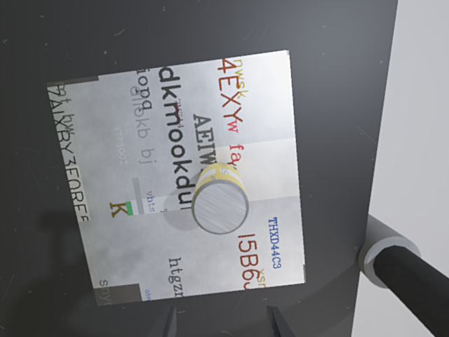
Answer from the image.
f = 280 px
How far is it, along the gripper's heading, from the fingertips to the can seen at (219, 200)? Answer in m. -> The axial distance from the jaws to the can seen at (219, 200) is 0.181 metres.
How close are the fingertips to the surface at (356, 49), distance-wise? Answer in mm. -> The gap from the gripper tips to the surface at (356, 49) is around 407 millimetres.
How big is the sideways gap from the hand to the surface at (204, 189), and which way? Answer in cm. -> The off-center distance of the surface at (204, 189) from the gripper centerline is 1.9 centimetres left.
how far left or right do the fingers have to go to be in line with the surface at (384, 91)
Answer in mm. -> The left/right displacement of the surface at (384, 91) relative to the tool tip is 238 millimetres right.
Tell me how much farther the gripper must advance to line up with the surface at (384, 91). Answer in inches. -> The gripper's remaining advance to be level with the surface at (384, 91) is 11.8 inches.
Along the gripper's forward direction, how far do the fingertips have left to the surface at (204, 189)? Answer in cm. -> In the gripper's forward direction, the gap from the tips to the surface at (204, 189) measures 18.0 centimetres.
